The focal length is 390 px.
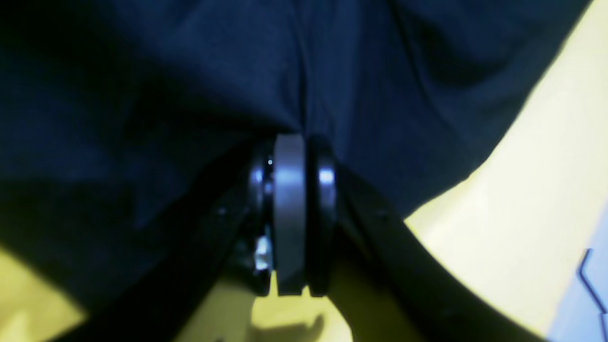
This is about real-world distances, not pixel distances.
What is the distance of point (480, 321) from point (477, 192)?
22.6 centimetres

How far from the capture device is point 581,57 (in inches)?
12.20

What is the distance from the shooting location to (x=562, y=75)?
297mm

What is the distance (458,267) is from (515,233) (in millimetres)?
73

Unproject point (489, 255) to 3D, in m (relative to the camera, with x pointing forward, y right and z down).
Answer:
(0.286, 0.137, 0.063)

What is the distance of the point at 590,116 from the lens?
33.9cm

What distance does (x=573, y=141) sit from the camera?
33.0cm

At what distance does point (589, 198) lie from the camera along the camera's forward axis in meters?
0.372

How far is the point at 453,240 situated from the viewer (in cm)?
25.6

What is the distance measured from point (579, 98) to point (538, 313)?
0.195m

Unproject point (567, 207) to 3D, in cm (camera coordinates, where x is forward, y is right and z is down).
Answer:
(34.7, 23.6, 3.3)

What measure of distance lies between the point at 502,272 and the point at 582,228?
0.452 ft

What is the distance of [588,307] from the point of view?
0.427 m

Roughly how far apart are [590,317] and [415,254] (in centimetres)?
49.9

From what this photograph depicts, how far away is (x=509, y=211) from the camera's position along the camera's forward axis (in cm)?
29.0

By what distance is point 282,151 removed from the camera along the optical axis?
0.097m

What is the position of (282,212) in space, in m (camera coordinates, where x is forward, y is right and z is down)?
(0.092, -0.005, 0.010)
